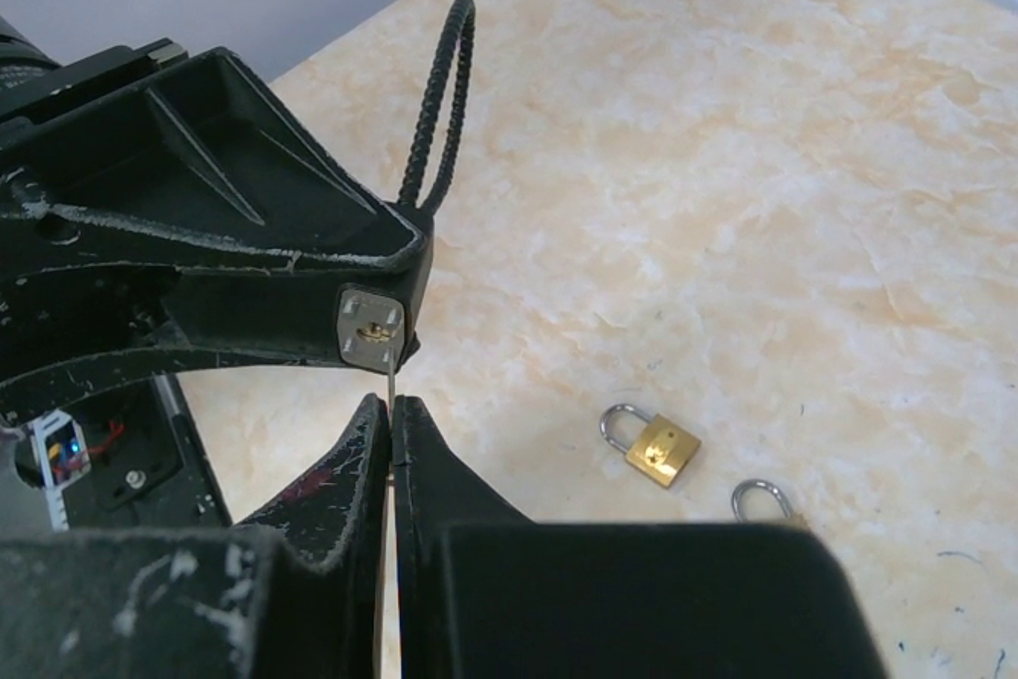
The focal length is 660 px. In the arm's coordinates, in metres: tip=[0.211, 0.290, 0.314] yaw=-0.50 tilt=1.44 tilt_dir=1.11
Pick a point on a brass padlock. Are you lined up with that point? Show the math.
Brass padlock: at (666, 444)
Spot straight below the gripper: (535, 610)
Offset right in the image ≈ 0.092 m
Offset up in the image ≈ 0.089 m
Image right, in the arm's axes = (cos(yaw), sin(yaw)) = (cos(-0.50), sin(-0.50)) = (0.878, -0.479)
Image up, in the arm's axes = (-sin(yaw), cos(yaw)) = (0.479, 0.878)
Move = offset right × image right + offset up × image up = 0.092 × (0.878, -0.479) + 0.089 × (0.479, 0.878) = (0.123, 0.034) m
Goal = tip + move = (0.211, 0.290) + (0.123, 0.034) = (0.334, 0.324) m
Distance to move = √(0.123² + 0.034²) = 0.128 m
Lined up (within 0.02 m)? 0.128 ≥ 0.02, so no
